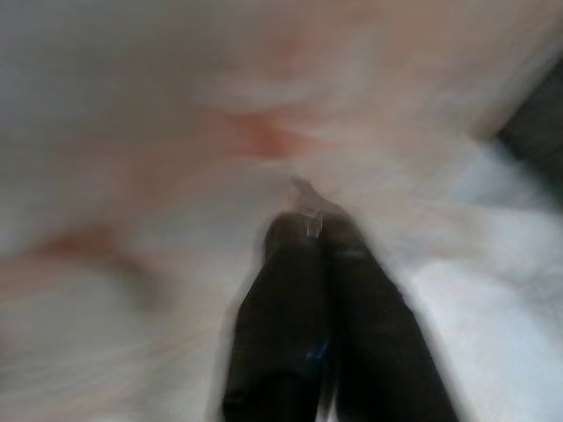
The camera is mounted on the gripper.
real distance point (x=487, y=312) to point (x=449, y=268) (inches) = 4.8
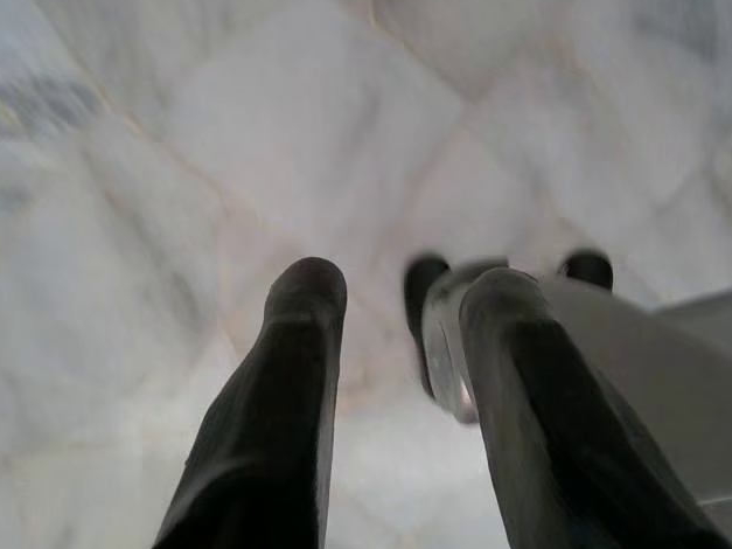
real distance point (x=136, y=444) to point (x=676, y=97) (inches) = 33.5
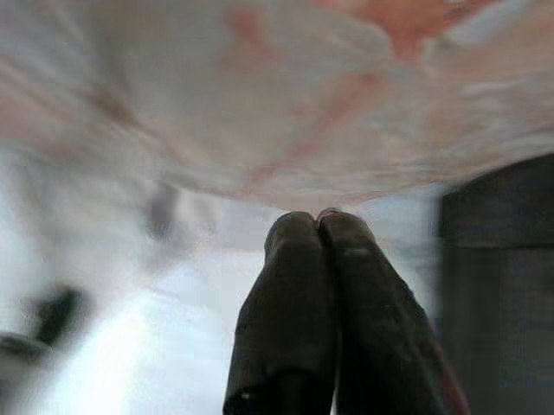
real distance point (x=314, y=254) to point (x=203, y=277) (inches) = 25.8
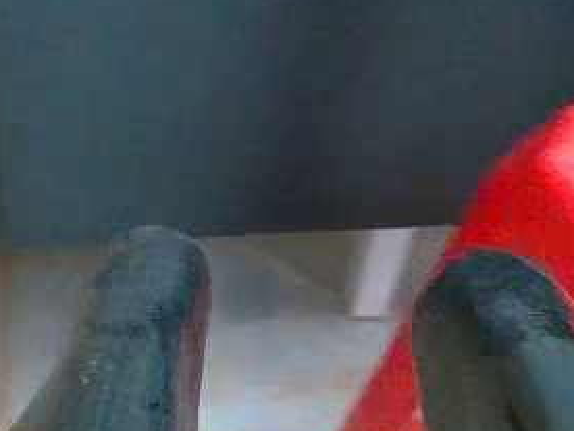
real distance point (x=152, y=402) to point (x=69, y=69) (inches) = 18.3
